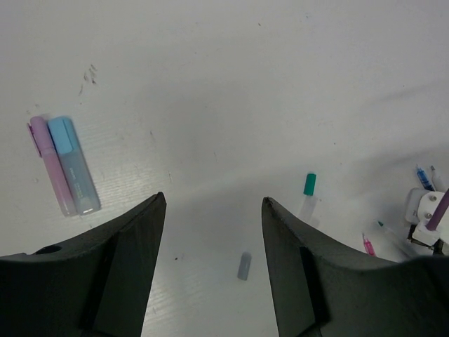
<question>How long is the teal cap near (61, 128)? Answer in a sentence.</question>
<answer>Measured end to end, the teal cap near (61, 128) is approximately 44 mm.</answer>
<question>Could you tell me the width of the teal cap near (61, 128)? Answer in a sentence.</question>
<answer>The width across the teal cap near (61, 128) works out to 25 mm.</answer>
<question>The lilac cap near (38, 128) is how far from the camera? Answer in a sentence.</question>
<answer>Seen from the camera, the lilac cap near (38, 128) lies at a depth of 314 mm.</answer>
